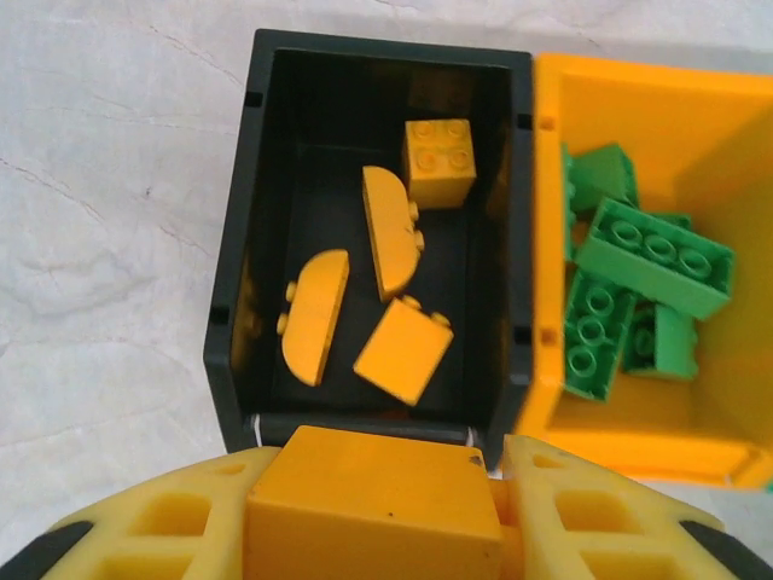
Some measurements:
> Give me the width of the square yellow brick at (x=439, y=160), please. (in centimeters) Roughly is fine. Digits only.
3
> What is the depth value of the yellow-orange block at (x=347, y=504) in centimeters? Roughly is fine. Digits only.
7
> At what distance from the camera does the black bin at (x=331, y=102) appear in centimeters? Roughly is fine. Digits only.
24
> How far away does the square yellow brick at (x=439, y=160) sit from the point where this was shot in centimeters? Roughly is fine. Digits only.
23
